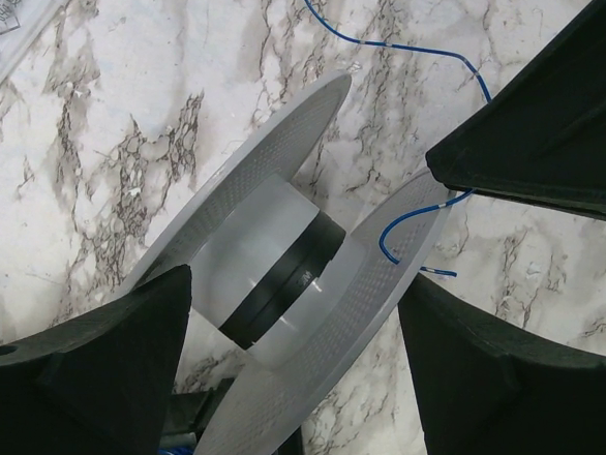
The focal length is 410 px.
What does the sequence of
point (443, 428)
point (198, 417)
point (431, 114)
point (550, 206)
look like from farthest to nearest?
point (431, 114)
point (198, 417)
point (550, 206)
point (443, 428)

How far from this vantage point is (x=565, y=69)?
11.1 centimetres

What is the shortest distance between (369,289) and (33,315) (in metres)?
0.303

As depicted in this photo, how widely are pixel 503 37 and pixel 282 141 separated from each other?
0.777 ft

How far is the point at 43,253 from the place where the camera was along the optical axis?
0.324 metres

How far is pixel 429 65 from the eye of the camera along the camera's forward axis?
11.87 inches

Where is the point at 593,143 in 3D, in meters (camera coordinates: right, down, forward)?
(0.076, -0.022, 0.103)

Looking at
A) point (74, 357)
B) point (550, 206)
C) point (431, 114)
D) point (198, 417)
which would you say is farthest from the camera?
point (431, 114)

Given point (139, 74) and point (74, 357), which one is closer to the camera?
point (74, 357)

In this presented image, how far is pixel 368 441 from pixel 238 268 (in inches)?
8.92

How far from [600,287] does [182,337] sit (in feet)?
1.054

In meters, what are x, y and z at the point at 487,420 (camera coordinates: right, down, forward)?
(0.033, 0.035, 0.072)

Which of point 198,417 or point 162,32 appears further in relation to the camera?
point 162,32

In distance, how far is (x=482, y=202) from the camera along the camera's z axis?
307 mm

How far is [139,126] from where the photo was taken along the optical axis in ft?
1.030

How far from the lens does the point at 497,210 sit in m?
0.307

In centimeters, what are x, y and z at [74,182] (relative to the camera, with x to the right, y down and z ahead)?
(-17.9, -3.5, 31.9)

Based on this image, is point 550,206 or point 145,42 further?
point 145,42

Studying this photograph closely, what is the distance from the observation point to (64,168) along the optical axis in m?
0.319

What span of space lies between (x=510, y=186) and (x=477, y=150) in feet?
0.055

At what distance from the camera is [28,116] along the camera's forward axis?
31.7 centimetres

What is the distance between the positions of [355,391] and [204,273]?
0.651ft

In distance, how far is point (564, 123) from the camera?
0.359ft
